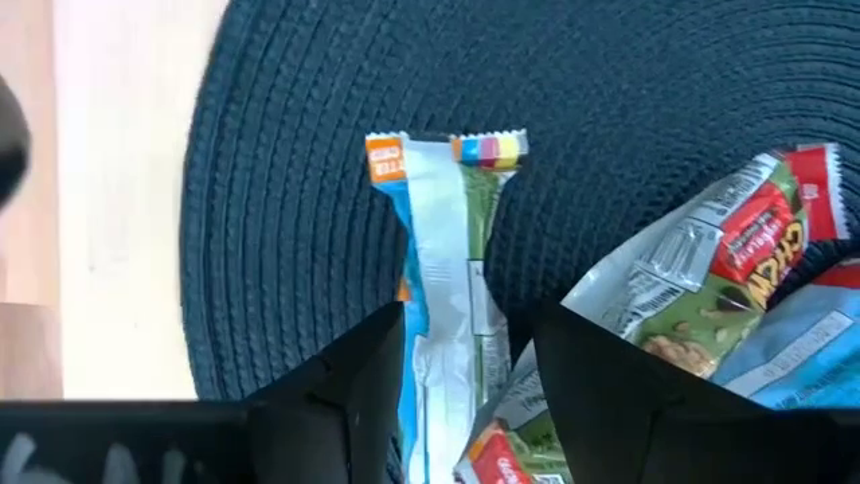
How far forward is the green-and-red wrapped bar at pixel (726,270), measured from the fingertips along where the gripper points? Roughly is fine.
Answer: 0.01 meters
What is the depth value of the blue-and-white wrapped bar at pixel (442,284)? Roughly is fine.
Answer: 0.11 meters
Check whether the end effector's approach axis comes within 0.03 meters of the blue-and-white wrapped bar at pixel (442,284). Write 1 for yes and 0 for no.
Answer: 1
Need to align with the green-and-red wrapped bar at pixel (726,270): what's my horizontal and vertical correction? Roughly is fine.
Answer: 0.07 meters to the right, then 0.01 meters up
